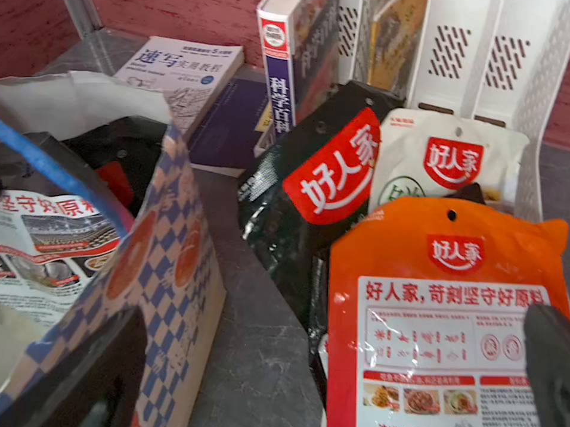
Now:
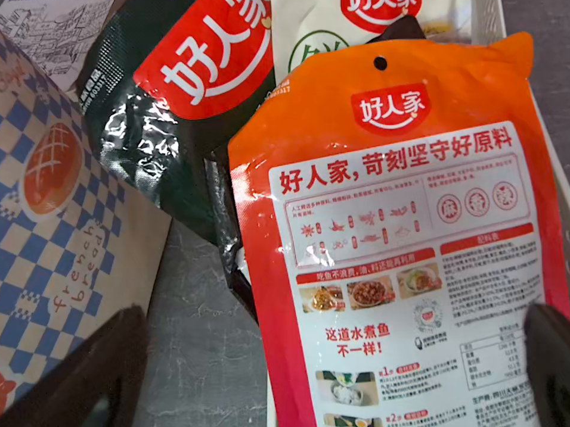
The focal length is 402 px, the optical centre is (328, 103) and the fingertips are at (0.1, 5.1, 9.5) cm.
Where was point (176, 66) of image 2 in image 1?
[311, 182]
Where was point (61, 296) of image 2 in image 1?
[173, 359]
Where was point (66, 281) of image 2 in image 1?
[178, 347]
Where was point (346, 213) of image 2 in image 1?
[412, 328]
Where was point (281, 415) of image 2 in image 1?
out of view
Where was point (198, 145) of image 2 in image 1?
[309, 243]
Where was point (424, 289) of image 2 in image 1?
[463, 411]
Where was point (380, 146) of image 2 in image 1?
[443, 280]
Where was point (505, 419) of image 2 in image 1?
out of view
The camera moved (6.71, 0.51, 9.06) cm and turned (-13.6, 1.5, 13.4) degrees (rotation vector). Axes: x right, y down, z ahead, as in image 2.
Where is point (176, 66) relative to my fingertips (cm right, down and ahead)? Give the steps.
Match in image 1: (311, 182)
Lens distortion: small
With the camera's turn undone = (311, 182) rotated by (13.6, -1.5, -13.4) degrees = (308, 89)
Disparity in x = 308 - 176 = 132 px
Pixels from centre = 308 - 328 = -20 px
Depth = (focal length * move right - pixels from centre * move ahead) / disparity = (402 * 6.71 - (-20) * 9.06) / 132 = (2697.42 - (-181.2)) / 132 = 2878.62 / 132 = 21.8 cm
Right of the camera = (x - centre x) * depth / focal length = (176 - 328) * 21.8 / 402 = -8.2 cm
Down from the camera = (y - centre y) * depth / focal length = (66 - 103) * 21.8 / 402 = -2.0 cm
From the fingertips = (right, down, depth) - fingertips = (-8.2, -2.0, 21.8) - (0.1, 5.1, 9.5) = (-8.3, -7.1, 12.3) cm
Would the fingertips close on that exact spot? no
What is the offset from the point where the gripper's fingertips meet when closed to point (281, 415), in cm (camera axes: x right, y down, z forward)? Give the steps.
Match in image 1: out of view, so can't triangulate
Depth ≈ 22.4 cm
Right of the camera ≈ -2.7 cm
Down from the camera ≈ 16.3 cm
From the fingertips = (right, down, depth) - fingertips = (-2.7, 16.3, 22.4) - (0.1, 5.1, 9.5) = (-2.8, 11.2, 12.9) cm
Would the fingertips close on that exact spot? no
